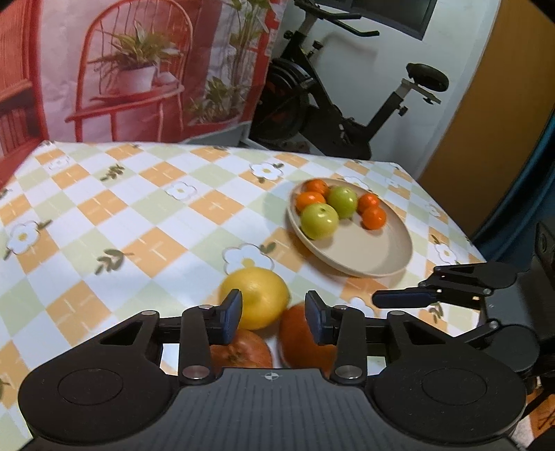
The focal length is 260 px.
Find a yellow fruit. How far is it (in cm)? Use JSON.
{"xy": [256, 298], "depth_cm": 19.8}
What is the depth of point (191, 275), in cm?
25.5
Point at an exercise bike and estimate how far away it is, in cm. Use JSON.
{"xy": [332, 111], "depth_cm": 97.8}
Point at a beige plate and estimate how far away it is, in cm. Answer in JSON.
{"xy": [377, 253], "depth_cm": 34.4}
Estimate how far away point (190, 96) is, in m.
0.858
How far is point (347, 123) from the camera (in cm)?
97.3
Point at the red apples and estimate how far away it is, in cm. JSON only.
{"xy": [242, 350], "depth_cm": 16.2}
